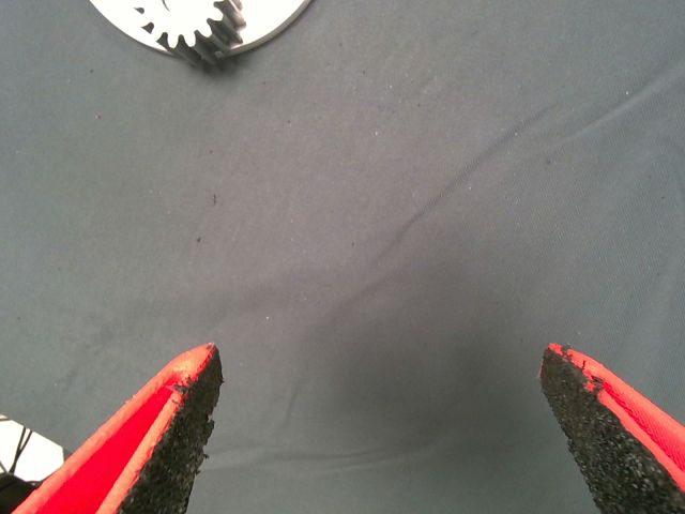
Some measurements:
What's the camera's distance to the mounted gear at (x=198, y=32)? Approximately 7.1 inches
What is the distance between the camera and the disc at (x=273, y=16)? Approximately 7.7 inches
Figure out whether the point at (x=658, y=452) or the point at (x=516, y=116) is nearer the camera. The point at (x=658, y=452)
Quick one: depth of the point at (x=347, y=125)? Approximately 8.1 inches
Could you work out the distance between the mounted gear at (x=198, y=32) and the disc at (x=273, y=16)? Approximately 1.5 inches
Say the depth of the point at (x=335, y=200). Approximately 8.3 inches
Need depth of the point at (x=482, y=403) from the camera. Approximately 8.6 inches
